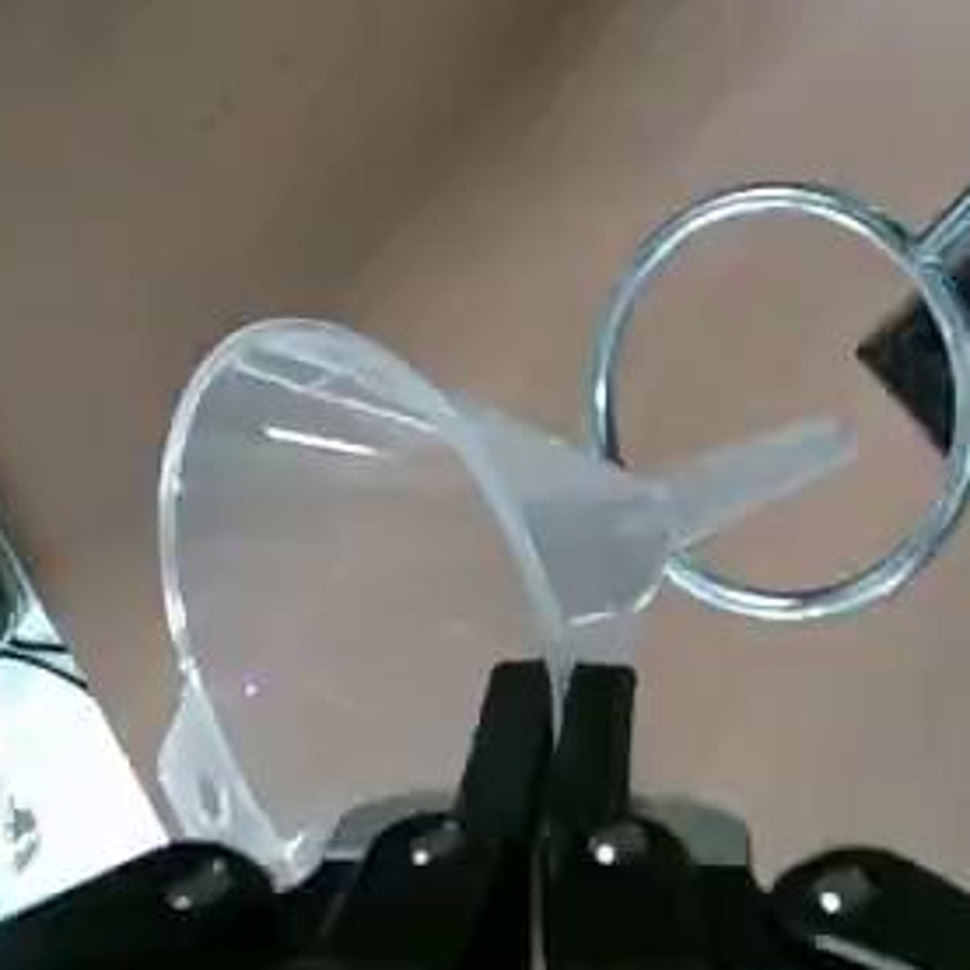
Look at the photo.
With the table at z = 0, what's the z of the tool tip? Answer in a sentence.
The tips are 42.4 cm up.

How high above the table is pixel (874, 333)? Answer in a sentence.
It's 0.0 cm up.

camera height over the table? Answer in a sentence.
The camera is at 55.7 cm.

